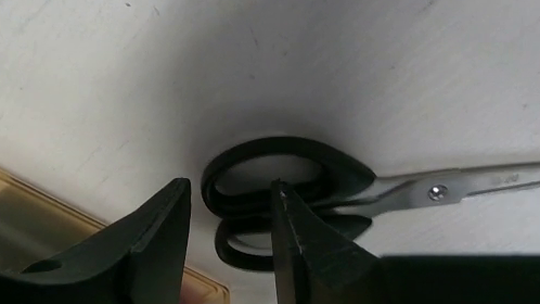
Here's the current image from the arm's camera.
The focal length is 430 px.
Which side would I find the scissors on relative to my fingers, left or right?
Right, that's it.
